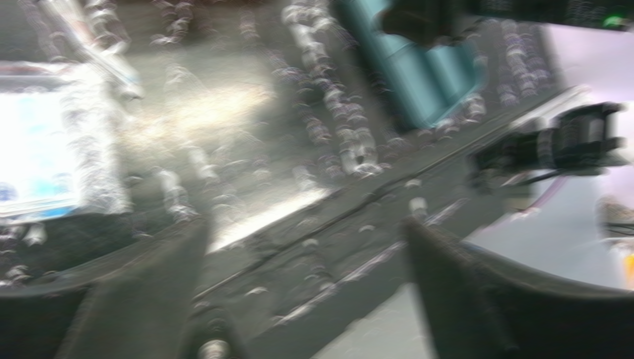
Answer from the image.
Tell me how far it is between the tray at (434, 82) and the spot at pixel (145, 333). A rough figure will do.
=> 46 cm
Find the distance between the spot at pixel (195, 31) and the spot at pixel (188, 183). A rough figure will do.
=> 15 cm
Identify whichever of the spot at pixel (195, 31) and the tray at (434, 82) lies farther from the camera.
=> the tray at (434, 82)
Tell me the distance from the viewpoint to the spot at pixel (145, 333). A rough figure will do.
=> 9 cm
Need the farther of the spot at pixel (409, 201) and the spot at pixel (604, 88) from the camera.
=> the spot at pixel (604, 88)
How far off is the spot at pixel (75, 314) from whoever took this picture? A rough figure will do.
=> 6 cm
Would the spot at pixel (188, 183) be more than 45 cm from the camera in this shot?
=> no
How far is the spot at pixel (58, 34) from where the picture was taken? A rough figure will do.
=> 26 cm
